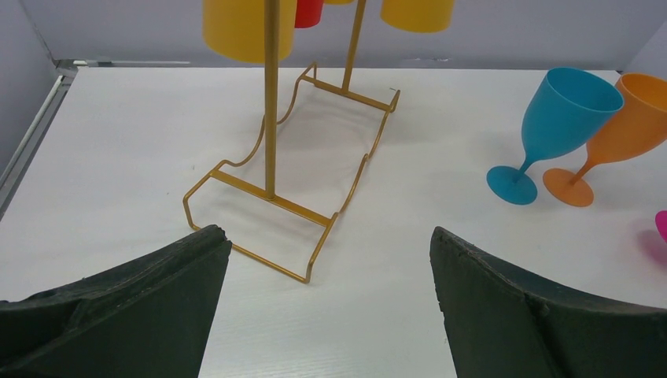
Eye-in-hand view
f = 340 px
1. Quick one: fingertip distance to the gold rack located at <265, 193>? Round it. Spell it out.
nine inches
